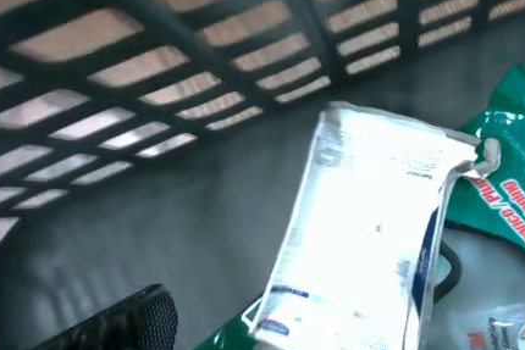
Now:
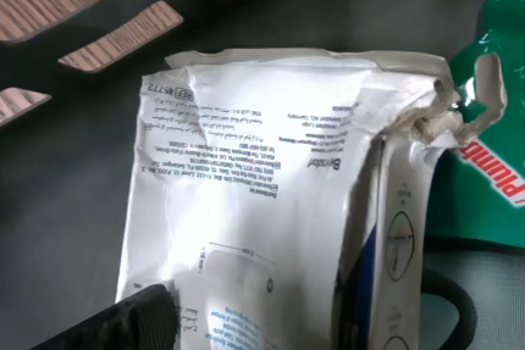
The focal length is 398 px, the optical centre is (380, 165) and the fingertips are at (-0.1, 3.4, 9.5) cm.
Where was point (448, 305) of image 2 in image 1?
[446, 261]
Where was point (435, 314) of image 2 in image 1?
[440, 264]
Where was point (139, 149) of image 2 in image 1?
[314, 150]
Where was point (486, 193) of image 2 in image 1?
[475, 198]
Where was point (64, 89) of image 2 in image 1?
[269, 109]
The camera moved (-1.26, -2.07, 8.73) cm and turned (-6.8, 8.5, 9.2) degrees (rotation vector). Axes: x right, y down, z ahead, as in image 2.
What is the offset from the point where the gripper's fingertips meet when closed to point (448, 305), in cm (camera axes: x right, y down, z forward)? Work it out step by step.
Match in image 1: (446, 261)
Lens distortion: small
Without the rotation = (446, 261) rotated by (6.8, -8.5, -9.2) degrees = (396, 205)
Disparity in y = 205 − 305 = -100 px
Pixels from centre = 205 − 165 = 40 px
Depth = (focal length × move down − pixels from centre × move ahead) / disparity = (398 × (-2.07) − 40 × 8.73) / (-100) = (-823.86 − 349.2) / (-100) = -1173.06 / (-100) = 11.7 cm
Right of the camera = (x − centre x) × depth / focal length = (448 − 380) × 11.7 / 398 = 2.0 cm
Down from the camera = (y − centre y) × depth / focal length = (305 − 165) × 11.7 / 398 = 4.1 cm
Offset = (right, down, depth) − fingertips = (2.0, 4.1, 11.7) − (-0.1, 3.4, 9.5) = (2.1, 0.7, 2.2) cm
Between the fingers? no
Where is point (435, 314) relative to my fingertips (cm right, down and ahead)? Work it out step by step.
Match in image 1: (440, 264)
Lens distortion: small
Without the rotation = (440, 264) rotated by (6.8, -8.5, -9.2) degrees = (391, 208)
Disparity in y = 208 − 314 = -106 px
Pixels from centre = 208 − 165 = 43 px
Depth = (focal length × move down − pixels from centre × move ahead) / disparity = (398 × (-2.07) − 43 × 8.73) / (-106) = (-823.86 − 375.39) / (-106) = -1199.25 / (-106) = 11.3 cm
Right of the camera = (x − centre x) × depth / focal length = (435 − 380) × 11.3 / 398 = 1.6 cm
Down from the camera = (y − centre y) × depth / focal length = (314 − 165) × 11.3 / 398 = 4.2 cm
Offset = (right, down, depth) − fingertips = (1.6, 4.2, 11.3) − (-0.1, 3.4, 9.5) = (1.7, 0.8, 1.8) cm
Between the fingers? maybe
